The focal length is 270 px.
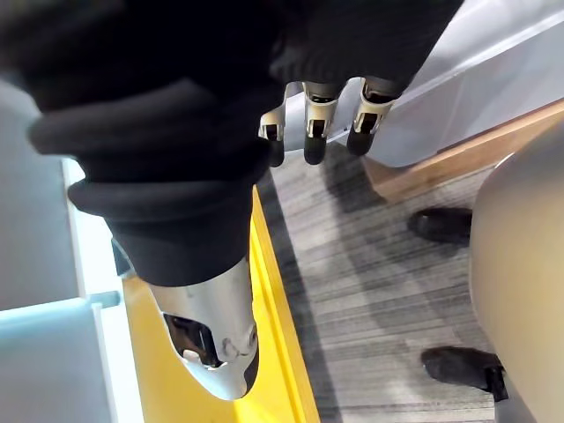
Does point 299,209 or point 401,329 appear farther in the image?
point 299,209

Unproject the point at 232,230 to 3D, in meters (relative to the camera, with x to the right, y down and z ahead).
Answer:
(-0.011, 0.002, 0.068)

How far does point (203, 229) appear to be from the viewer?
6.3cm

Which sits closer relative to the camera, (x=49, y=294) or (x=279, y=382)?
(x=279, y=382)

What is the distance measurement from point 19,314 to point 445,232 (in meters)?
1.196

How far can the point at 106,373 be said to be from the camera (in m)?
0.972

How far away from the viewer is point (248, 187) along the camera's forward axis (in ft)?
0.215

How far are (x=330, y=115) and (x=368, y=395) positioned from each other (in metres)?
0.670

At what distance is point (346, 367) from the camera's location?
63.7cm

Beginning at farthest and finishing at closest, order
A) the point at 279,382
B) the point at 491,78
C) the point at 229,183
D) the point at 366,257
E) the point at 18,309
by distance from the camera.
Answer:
1. the point at 18,309
2. the point at 366,257
3. the point at 279,382
4. the point at 491,78
5. the point at 229,183

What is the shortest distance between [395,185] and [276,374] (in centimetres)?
40.9

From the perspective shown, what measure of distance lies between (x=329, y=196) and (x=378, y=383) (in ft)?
1.449

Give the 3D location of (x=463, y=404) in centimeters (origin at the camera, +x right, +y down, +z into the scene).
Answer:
(36.0, 35.0, 51.6)

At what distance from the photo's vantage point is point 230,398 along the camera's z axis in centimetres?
9.9

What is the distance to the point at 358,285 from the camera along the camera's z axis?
631mm

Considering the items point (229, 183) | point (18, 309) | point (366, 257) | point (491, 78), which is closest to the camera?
point (229, 183)

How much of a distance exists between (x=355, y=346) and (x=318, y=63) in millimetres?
676

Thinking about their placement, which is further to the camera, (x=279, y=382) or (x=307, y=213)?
(x=307, y=213)

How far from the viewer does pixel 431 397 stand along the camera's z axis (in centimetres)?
54.7

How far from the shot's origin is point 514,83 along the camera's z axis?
0.248 m

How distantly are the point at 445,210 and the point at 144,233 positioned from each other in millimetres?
609

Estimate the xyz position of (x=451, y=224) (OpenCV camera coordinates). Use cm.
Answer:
(34.2, 0.4, 52.8)

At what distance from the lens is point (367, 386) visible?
61.2 cm
